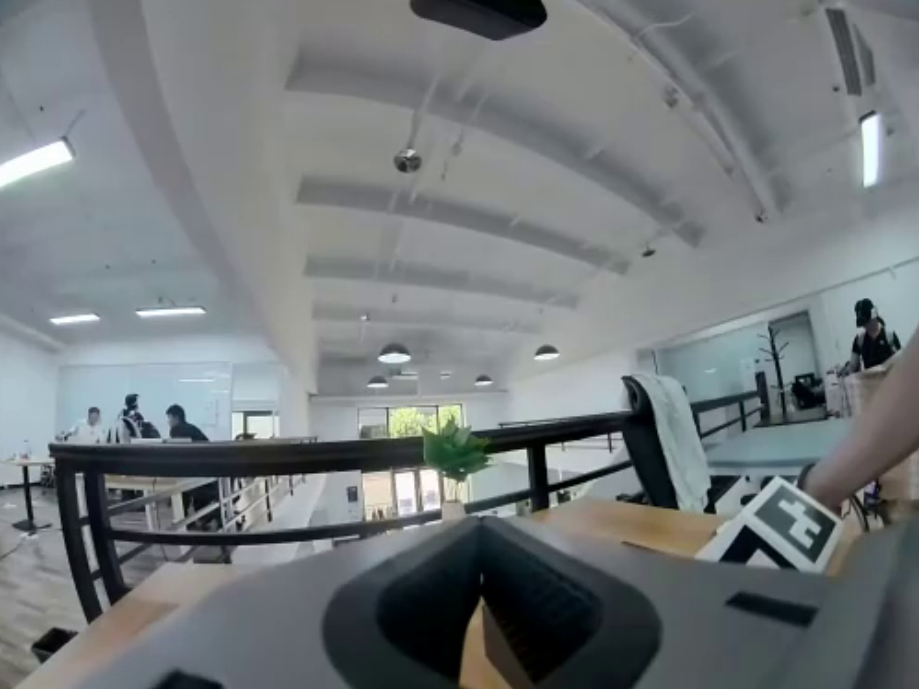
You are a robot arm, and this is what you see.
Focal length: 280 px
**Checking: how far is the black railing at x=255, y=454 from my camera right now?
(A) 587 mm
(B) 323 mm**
A

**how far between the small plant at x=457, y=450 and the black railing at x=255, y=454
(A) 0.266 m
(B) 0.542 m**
B

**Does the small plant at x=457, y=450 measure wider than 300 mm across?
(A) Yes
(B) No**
B

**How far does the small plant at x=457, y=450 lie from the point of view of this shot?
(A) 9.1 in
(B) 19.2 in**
B

